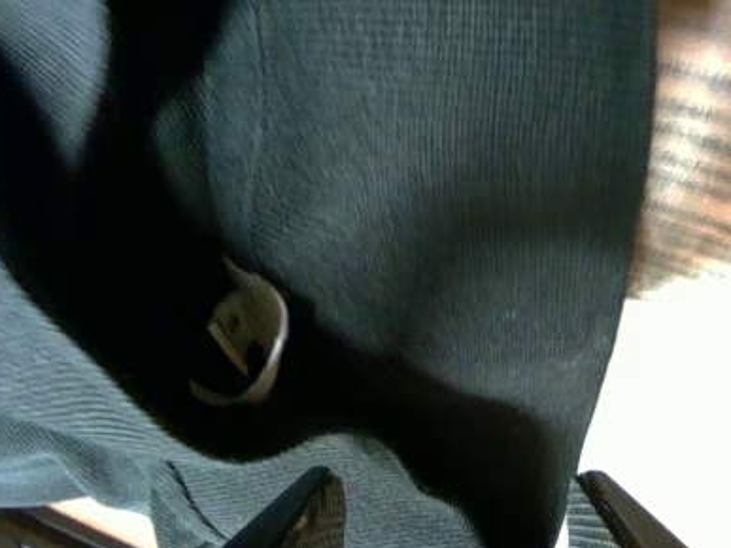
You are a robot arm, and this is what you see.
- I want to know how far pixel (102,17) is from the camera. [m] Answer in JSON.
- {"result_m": 0.099}
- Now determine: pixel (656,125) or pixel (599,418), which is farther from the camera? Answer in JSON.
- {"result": "pixel (599,418)"}
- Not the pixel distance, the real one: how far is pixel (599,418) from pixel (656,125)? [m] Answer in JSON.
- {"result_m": 0.066}
